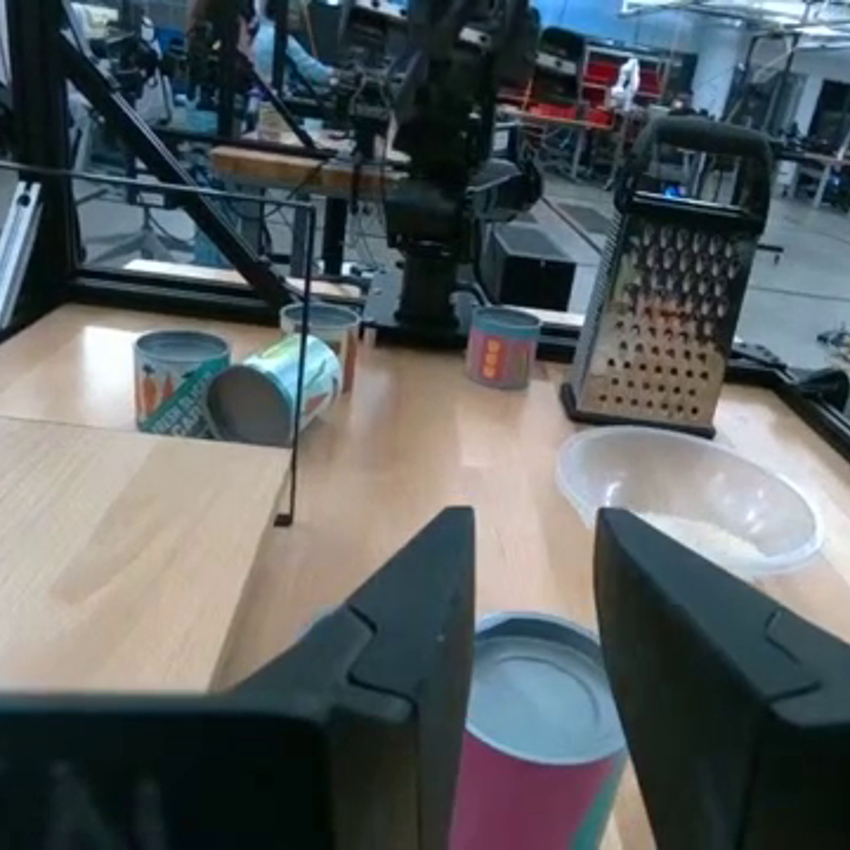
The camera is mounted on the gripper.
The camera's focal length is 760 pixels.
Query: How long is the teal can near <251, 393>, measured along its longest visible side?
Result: 4.0in
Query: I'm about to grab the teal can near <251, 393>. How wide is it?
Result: 2.2in
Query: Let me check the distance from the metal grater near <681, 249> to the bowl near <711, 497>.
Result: 8.2in
